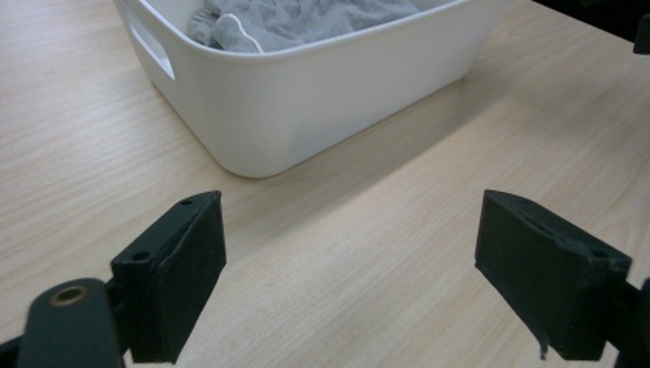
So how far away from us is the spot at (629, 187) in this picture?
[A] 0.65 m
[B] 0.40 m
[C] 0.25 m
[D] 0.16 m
C
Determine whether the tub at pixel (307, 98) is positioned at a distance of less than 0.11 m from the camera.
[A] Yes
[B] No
B
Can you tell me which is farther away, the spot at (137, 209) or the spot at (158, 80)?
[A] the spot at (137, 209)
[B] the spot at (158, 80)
B
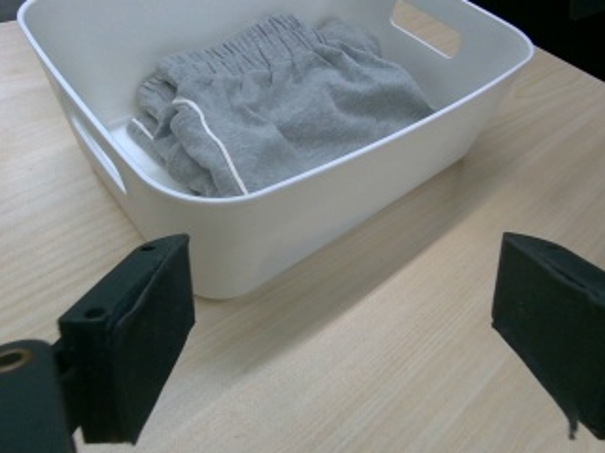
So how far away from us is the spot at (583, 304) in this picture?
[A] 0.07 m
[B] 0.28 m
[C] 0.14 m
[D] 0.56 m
A
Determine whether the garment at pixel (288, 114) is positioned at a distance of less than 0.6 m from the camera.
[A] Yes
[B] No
A
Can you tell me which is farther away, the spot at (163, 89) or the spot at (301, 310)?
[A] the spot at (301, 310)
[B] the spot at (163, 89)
B
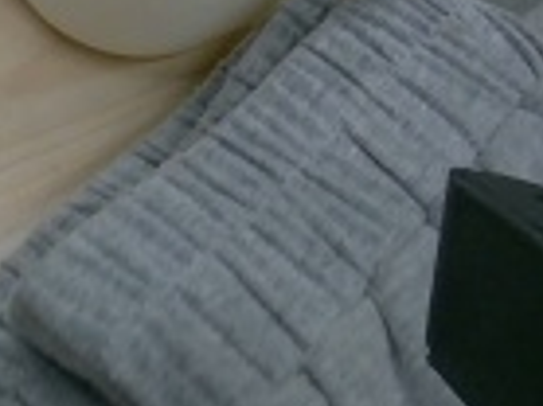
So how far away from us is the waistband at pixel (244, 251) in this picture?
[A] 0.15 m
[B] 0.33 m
A
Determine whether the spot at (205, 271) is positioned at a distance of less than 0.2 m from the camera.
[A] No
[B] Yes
B
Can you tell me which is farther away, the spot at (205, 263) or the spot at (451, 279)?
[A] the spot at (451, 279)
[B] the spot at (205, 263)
B
